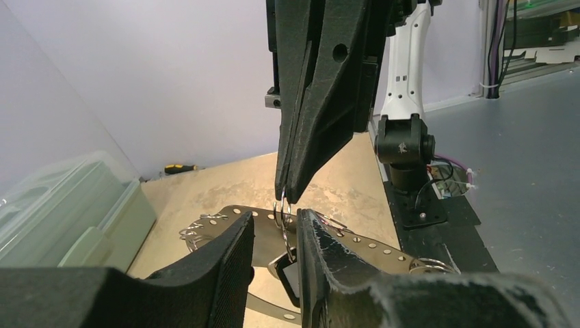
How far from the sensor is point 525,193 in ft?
1.520

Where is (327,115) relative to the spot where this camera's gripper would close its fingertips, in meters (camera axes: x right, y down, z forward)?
(0.027, -0.053, 0.017)

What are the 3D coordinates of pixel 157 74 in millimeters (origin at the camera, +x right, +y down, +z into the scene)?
(-356, -239, 759)

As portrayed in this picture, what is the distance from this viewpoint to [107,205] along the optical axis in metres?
0.599

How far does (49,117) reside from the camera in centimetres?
71.1

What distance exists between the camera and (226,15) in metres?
0.661

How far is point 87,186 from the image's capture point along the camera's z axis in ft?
1.881

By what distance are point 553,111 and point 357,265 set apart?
74.1 cm

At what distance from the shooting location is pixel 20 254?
1.450ft

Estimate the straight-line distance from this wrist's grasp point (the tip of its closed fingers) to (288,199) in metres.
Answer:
0.010

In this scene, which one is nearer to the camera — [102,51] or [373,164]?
[373,164]

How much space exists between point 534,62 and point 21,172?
4.134 feet

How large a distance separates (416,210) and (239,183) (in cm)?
43.2

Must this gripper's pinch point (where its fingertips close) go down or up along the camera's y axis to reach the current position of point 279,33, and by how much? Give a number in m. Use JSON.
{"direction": "up", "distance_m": 0.097}

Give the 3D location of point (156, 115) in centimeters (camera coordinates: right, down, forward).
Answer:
(-39.1, -14.4, 83.1)

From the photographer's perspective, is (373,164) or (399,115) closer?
(399,115)

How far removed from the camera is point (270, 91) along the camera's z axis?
224 millimetres

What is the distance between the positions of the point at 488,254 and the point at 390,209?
0.164 m

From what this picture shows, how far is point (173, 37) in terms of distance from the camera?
0.698m

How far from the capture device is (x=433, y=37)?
65.9 cm

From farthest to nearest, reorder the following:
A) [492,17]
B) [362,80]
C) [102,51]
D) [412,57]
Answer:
[102,51] > [492,17] > [412,57] > [362,80]

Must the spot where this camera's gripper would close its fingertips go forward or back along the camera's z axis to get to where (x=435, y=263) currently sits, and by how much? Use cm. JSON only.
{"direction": "forward", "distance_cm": 26.8}

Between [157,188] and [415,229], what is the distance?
70.9cm

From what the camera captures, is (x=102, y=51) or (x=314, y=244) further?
(x=102, y=51)

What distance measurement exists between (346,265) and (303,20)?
0.419 feet

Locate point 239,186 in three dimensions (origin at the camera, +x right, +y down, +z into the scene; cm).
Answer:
(-13.9, 5.1, 73.5)

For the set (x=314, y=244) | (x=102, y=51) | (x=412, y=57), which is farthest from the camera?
(x=102, y=51)
